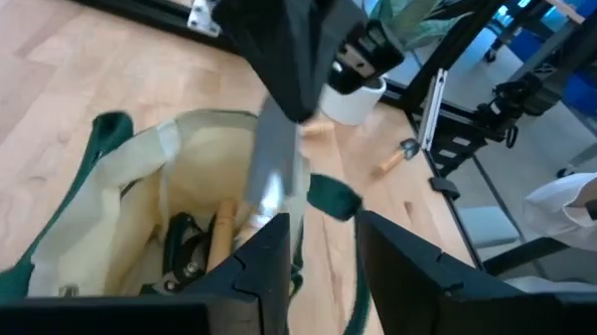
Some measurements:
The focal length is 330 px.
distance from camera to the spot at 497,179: 235.1 cm.
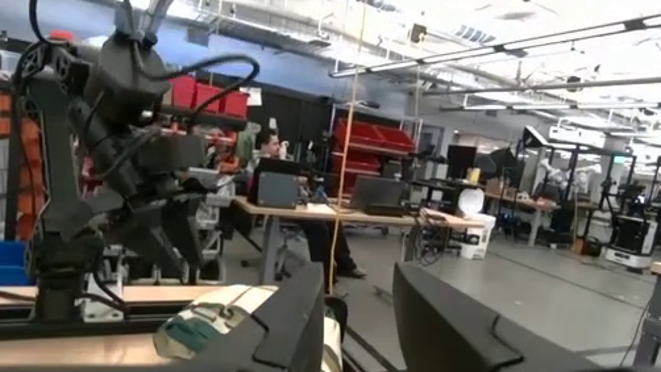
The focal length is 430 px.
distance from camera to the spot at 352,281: 366.9 cm.
